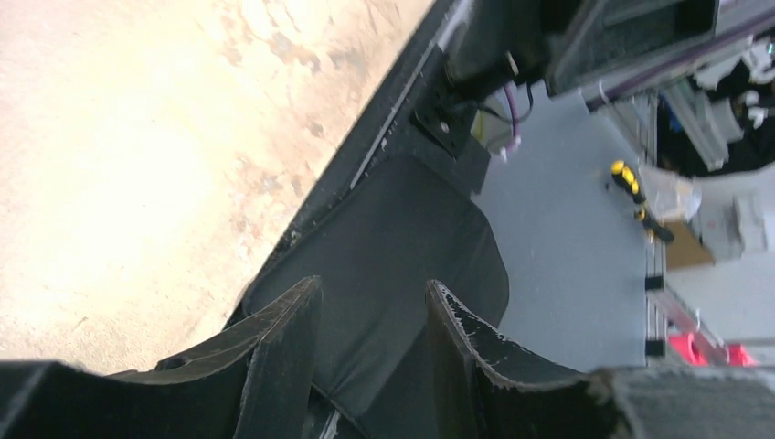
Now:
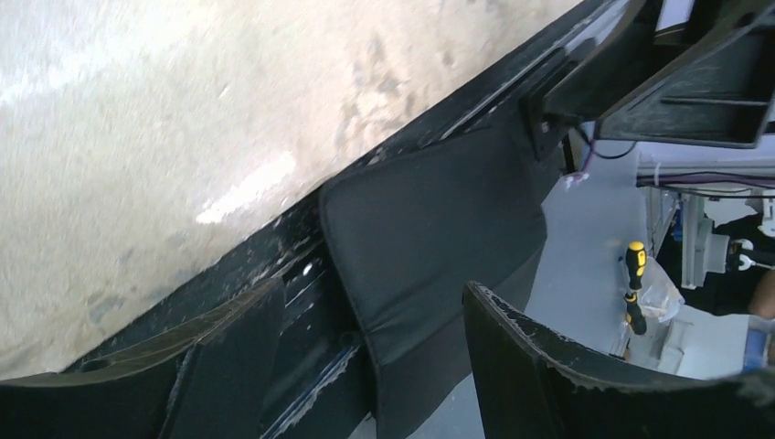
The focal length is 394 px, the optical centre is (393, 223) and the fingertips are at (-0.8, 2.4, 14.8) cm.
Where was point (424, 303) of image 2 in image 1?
[379, 344]
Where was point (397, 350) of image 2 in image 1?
[367, 398]
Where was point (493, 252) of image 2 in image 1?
[436, 264]
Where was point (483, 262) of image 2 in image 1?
[429, 274]
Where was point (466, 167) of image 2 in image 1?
[380, 204]
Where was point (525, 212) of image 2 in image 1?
[454, 214]
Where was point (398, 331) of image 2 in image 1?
[361, 381]
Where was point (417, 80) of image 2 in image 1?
[293, 164]
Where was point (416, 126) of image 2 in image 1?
[320, 195]
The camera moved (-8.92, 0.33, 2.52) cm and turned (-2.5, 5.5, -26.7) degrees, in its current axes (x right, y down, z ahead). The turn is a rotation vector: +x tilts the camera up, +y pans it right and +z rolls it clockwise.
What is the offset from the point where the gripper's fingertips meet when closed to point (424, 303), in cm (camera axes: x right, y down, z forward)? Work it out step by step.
Match in image 1: (379, 344)
Lens distortion: small
Without the rotation = (379, 344) rotated by (2.5, -5.5, 26.7) degrees = (293, 300)
Disparity in x = 293 - 424 = -131 px
Pixels from centre = 293 - 393 = -100 px
Depth = (focal length × move right - pixels from centre × move ahead) / disparity = (394 × (-8.92) - (-100) × 2.52) / (-131) = (-3514.48 - (-252)) / (-131) = -3262.48 / (-131) = 24.9 cm
Right of the camera = (x - centre x) × depth / focal length = (424 - 393) × 24.9 / 394 = 2.0 cm
Down from the camera = (y - centre y) × depth / focal length = (303 - 223) × 24.9 / 394 = 5.1 cm
Offset = (right, down, depth) - fingertips = (2.0, 5.1, 24.9) - (-0.8, 2.4, 14.8) = (2.8, 2.7, 10.1) cm
Between the fingers? no
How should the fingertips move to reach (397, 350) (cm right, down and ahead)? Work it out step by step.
Match in image 1: (367, 398)
Lens distortion: small
Without the rotation = (367, 398) rotated by (2.5, -5.5, 26.7) degrees = (258, 343)
Disparity in x = 258 - 397 = -139 px
Pixels from centre = 258 - 393 = -135 px
Depth = (focal length × move right - pixels from centre × move ahead) / disparity = (394 × (-8.92) - (-135) × 2.52) / (-139) = (-3514.48 - (-340.2)) / (-139) = -3174.28 / (-139) = 22.8 cm
Right of the camera = (x - centre x) × depth / focal length = (397 - 393) × 22.8 / 394 = 0.2 cm
Down from the camera = (y - centre y) × depth / focal length = (350 - 223) × 22.8 / 394 = 7.3 cm
Offset = (right, down, depth) - fingertips = (0.2, 7.3, 22.8) - (-0.8, 2.4, 14.8) = (1.0, 4.9, 8.0) cm
Between the fingers? no
